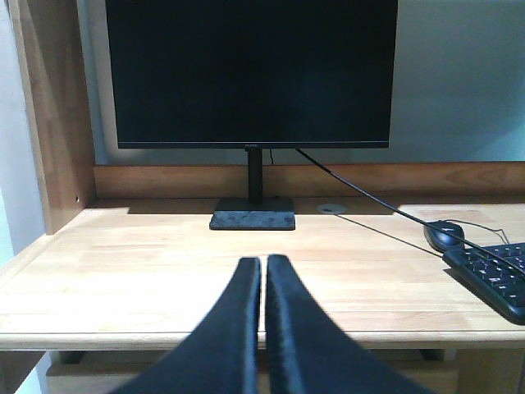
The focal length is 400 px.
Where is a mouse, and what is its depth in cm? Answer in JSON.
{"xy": [443, 235], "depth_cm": 71.9}
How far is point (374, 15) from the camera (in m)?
0.765
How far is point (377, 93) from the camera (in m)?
0.802
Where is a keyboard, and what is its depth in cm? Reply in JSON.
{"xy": [492, 280], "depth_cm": 56.7}
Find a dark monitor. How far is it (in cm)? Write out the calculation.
Position in the image: (250, 69)
Edge pixels: (115, 114), (390, 114)
Size in pixels = 390 − 115 = 275 px
Physical size ≈ 54.6 cm
Distance from the camera = focal length × physical size / size in pixels = 400 × 54.6 / 275 = 79.4 cm
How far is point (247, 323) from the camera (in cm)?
8.0
